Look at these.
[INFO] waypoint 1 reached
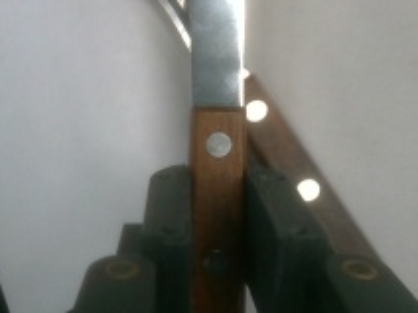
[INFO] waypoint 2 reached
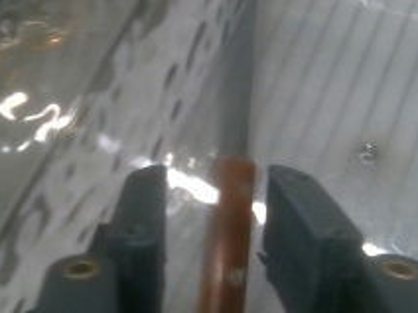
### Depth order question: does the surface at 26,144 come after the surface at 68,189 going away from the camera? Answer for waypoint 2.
Yes.

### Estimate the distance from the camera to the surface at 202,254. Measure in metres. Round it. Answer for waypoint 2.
About 0.17 metres.

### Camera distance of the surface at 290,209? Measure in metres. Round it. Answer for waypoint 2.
The camera is 0.09 metres from the surface at 290,209.

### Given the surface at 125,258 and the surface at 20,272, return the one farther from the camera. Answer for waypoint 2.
Probably the surface at 20,272.

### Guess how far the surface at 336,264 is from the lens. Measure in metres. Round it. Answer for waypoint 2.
0.08 metres from the camera.

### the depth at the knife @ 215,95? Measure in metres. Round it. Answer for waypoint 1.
Its depth is about 0.09 metres.

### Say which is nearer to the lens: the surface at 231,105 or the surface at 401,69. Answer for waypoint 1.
The surface at 231,105 is nearer.

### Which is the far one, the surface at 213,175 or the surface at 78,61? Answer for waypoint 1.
The surface at 78,61 is further.

